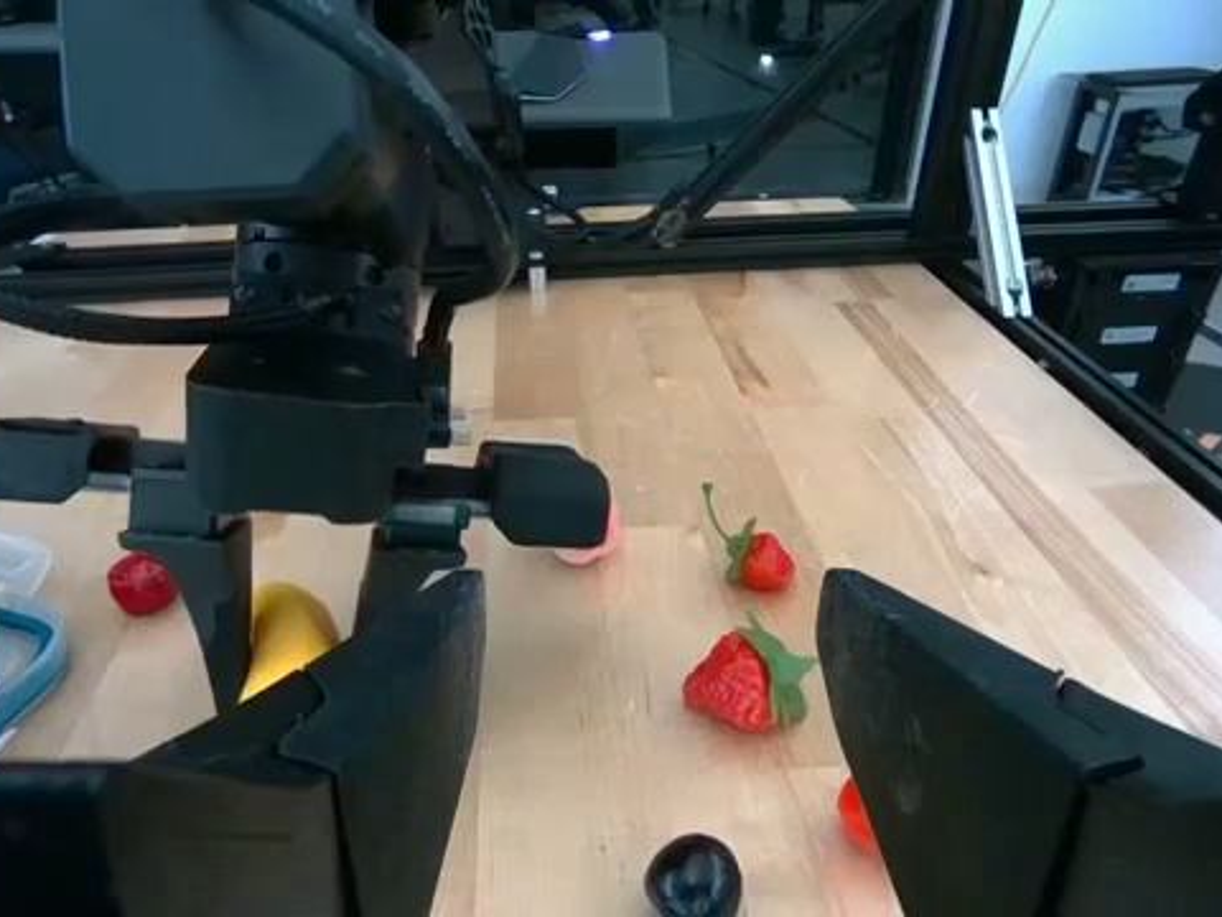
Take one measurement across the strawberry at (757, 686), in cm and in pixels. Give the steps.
Real size ≈ 3.8 cm
Edges: (710, 653), (803, 719)
Size in pixels = √((803 - 710)² + (719 - 653)²) = 114 px
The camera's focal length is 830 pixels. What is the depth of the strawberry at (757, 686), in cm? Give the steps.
Depth = focal length · real size / size in pixels = 830 · 3.8 / 114 = 27.7 cm
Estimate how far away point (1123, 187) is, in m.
2.951
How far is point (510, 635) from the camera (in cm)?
31.6
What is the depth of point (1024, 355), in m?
0.524
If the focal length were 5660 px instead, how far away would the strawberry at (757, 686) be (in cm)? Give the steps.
Depth = focal length · real size / size in pixels = 5660 · 3.8 / 114 = 188.7 cm
